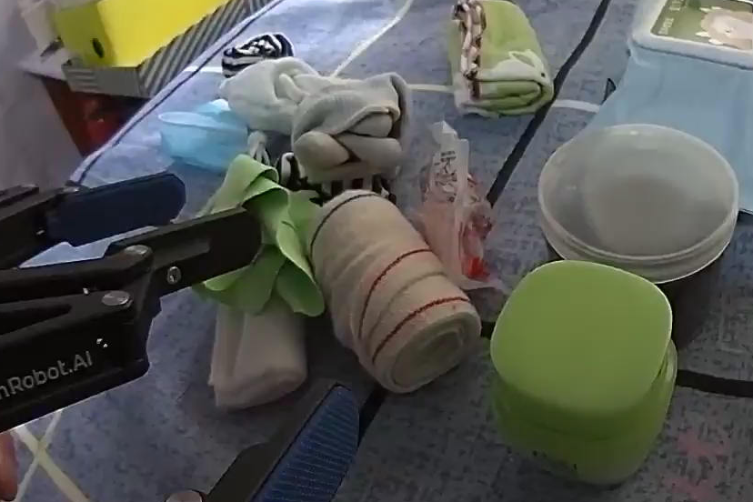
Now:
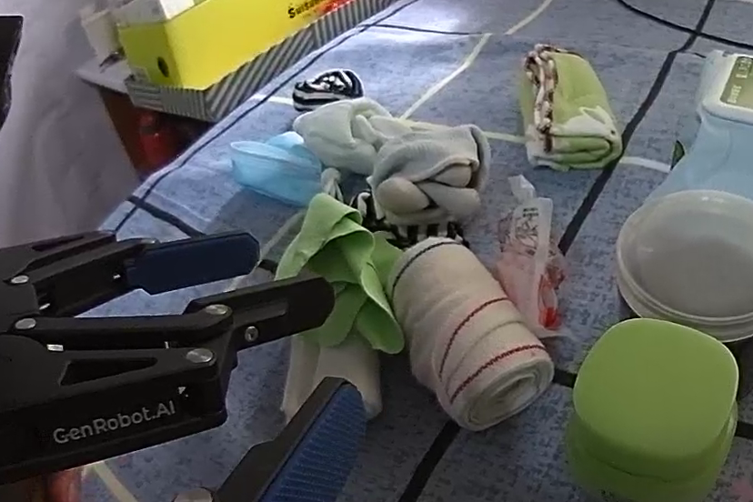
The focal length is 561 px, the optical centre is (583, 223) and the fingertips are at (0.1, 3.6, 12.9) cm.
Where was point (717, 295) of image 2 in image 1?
[648, 232]
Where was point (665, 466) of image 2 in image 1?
[596, 423]
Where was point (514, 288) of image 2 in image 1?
[436, 238]
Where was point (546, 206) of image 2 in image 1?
[463, 149]
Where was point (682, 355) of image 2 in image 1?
[610, 299]
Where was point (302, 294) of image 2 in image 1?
[225, 230]
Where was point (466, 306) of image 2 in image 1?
[383, 259]
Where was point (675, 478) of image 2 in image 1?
[609, 435]
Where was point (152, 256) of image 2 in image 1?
[74, 205]
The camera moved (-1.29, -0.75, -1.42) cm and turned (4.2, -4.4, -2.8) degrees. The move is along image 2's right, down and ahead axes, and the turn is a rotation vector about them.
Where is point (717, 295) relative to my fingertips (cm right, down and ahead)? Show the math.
In image 1: (648, 232)
Lens distortion: too large to triangulate
Estimated depth: about 19.1 cm
Right of the camera = (x - centre x) * depth / focal length = (717 - 583) * 19.1 / 561 = 4.6 cm
Down from the camera = (y - centre y) * depth / focal length = (295 - 223) * 19.1 / 561 = 2.5 cm
Offset = (right, down, depth) - fingertips = (4.6, 2.5, 19.1) - (0.1, 3.6, 12.9) = (4.5, -1.1, 6.2) cm
Between the fingers? no
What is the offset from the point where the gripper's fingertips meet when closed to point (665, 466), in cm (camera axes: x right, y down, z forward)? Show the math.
In image 1: (596, 423)
Lens distortion: too large to triangulate
Estimated depth: about 14.7 cm
Right of the camera: about 2.3 cm
Down from the camera: about 6.9 cm
Offset = (right, down, depth) - fingertips = (2.3, 6.9, 14.7) - (0.1, 3.6, 12.9) = (2.2, 3.3, 1.8) cm
Between the fingers? no
